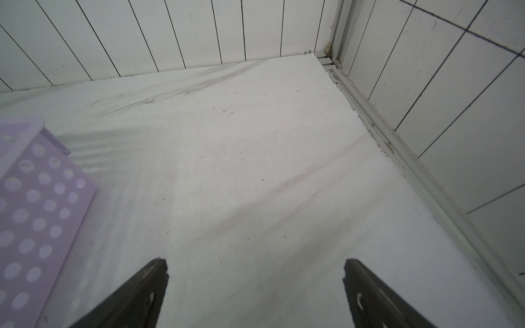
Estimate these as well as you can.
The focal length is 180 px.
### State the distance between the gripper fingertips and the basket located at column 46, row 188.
181 mm.

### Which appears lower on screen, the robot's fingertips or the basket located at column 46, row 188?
The robot's fingertips.

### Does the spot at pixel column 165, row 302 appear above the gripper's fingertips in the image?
No.

